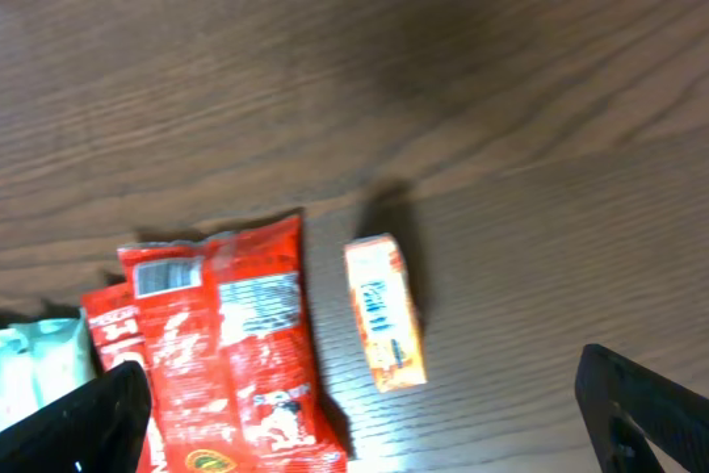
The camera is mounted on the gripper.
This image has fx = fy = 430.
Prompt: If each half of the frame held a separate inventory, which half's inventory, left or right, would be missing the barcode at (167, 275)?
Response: right

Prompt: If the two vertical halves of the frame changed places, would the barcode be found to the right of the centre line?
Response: yes

